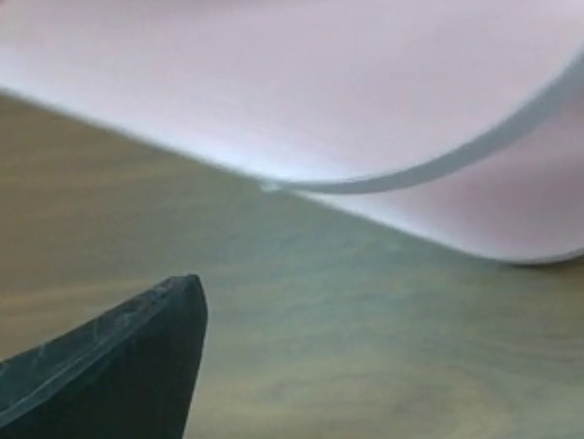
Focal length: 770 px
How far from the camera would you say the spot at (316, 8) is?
approximately 21.2cm
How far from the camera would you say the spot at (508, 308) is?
approximately 36.2cm
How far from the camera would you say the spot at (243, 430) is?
approximately 43.1cm
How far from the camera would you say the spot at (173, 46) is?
approximately 23.9cm
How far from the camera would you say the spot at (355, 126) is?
approximately 19.9cm
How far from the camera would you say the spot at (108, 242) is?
approximately 51.0cm
